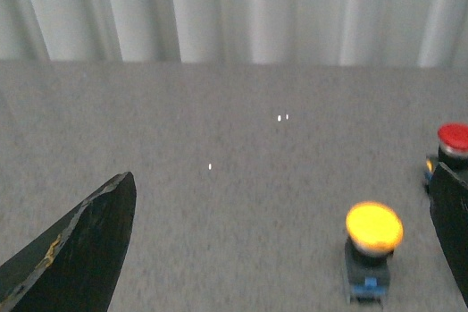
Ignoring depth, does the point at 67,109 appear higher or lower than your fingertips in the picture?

Higher.

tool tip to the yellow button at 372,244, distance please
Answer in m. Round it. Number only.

0.18

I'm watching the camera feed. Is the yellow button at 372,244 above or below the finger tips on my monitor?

Below.

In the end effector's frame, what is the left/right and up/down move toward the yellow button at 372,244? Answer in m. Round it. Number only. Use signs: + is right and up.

[0.08, -0.13]

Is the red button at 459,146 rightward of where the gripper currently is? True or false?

True.

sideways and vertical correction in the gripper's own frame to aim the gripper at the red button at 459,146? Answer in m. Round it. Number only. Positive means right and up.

[0.18, -0.12]

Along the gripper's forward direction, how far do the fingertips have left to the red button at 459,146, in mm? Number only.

178

